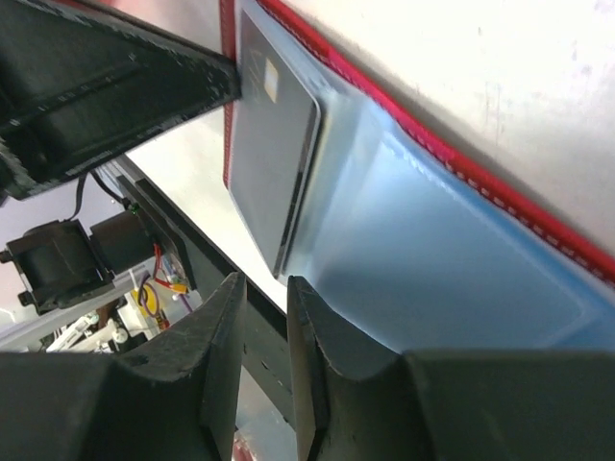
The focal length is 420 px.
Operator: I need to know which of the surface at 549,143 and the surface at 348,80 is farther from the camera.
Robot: My answer is the surface at 348,80.
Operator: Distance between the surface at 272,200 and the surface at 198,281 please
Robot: My estimate is 0.282 meters.
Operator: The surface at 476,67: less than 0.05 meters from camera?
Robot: No
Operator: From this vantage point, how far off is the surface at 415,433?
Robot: Close to 0.035 meters.
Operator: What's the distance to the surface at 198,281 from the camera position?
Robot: 0.415 meters.
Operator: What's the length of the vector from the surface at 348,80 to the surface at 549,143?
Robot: Straight line: 0.051 meters.
